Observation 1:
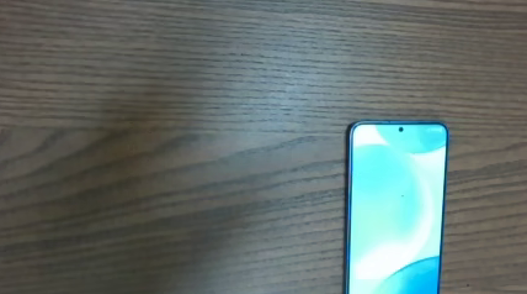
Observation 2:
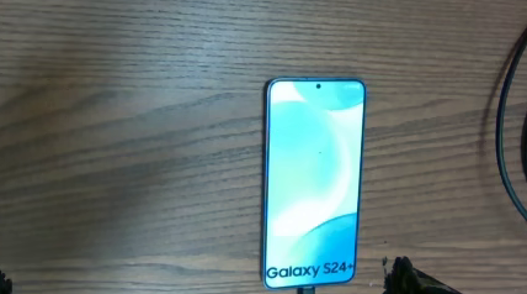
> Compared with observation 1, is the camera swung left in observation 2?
no
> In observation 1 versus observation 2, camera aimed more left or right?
left
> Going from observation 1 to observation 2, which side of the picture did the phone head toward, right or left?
left
